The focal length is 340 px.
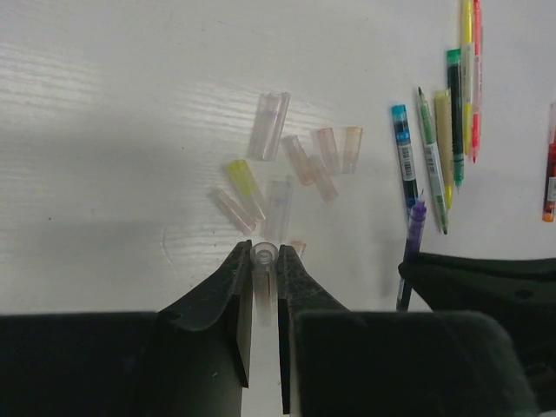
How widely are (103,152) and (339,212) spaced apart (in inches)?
6.18

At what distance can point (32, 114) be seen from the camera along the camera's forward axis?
15.1 cm

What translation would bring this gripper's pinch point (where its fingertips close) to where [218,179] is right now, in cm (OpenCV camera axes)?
(-3.1, -3.6, 5.0)

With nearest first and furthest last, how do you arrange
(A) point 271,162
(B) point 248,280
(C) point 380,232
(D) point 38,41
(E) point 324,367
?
(E) point 324,367, (B) point 248,280, (D) point 38,41, (A) point 271,162, (C) point 380,232

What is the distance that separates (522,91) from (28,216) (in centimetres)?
41.4

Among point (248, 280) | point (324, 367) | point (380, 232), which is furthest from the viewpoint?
point (380, 232)

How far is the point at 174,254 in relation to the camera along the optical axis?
7.73 inches

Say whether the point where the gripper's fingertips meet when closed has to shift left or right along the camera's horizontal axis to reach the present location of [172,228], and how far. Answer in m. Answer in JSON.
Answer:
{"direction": "left", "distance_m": 0.056}

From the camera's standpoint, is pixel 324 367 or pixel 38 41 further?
pixel 38 41

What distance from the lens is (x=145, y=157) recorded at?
7.01 inches

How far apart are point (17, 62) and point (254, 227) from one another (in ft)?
0.464

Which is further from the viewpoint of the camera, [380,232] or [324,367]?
[380,232]

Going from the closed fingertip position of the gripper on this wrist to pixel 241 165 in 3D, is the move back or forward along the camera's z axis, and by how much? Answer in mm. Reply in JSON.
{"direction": "forward", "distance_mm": 55}

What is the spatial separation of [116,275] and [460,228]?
300 mm

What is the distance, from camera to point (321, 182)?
0.775ft

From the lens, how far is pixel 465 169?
31.1 centimetres

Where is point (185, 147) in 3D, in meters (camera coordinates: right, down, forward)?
(-0.052, -0.036, 0.187)

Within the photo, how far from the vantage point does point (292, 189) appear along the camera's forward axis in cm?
22.6

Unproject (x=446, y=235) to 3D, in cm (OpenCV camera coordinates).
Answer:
(15.8, 2.1, 32.0)

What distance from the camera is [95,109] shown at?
16.2 cm

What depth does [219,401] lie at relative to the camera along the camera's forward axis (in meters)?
0.072

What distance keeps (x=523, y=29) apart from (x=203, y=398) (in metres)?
0.398

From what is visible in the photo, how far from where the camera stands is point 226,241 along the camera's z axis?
21.1 centimetres

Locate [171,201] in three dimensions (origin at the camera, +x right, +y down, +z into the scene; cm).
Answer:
(-6.1, -0.7, 18.9)

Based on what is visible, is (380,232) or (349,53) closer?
(349,53)

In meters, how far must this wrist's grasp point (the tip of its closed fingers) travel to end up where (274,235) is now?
0.077

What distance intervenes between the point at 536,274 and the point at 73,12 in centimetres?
26.7
